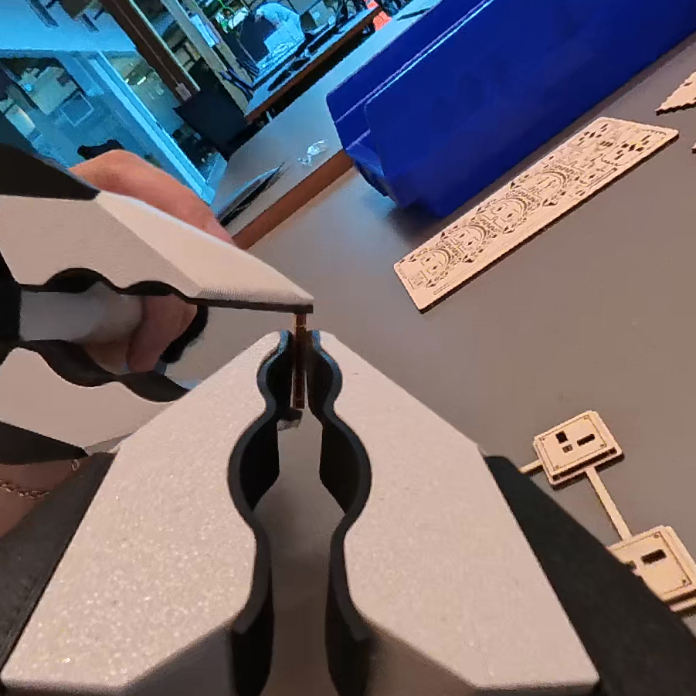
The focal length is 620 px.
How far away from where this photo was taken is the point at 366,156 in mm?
560

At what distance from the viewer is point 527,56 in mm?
442

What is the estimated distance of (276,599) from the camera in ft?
0.853

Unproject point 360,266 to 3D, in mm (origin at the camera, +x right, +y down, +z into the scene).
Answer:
(7, -63, 519)

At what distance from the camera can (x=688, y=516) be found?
0.608 feet

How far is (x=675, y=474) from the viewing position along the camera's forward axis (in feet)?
0.652

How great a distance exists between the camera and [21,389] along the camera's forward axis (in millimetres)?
180

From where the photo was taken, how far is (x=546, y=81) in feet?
1.485

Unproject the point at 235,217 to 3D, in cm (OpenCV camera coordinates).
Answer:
(-17.7, -19.2, 95.5)

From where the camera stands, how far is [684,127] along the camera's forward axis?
1.203 feet

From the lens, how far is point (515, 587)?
0.074 meters
